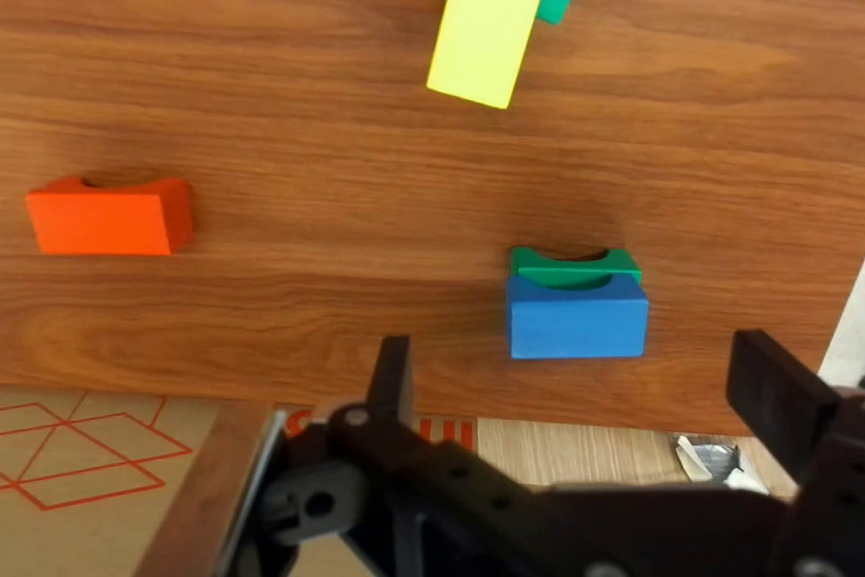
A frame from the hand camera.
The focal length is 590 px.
width across the orange block @ [106, 222] (cm): 3.3
est. distance the green arch block @ [574, 264] to the orange block @ [106, 222] (cm): 22.5
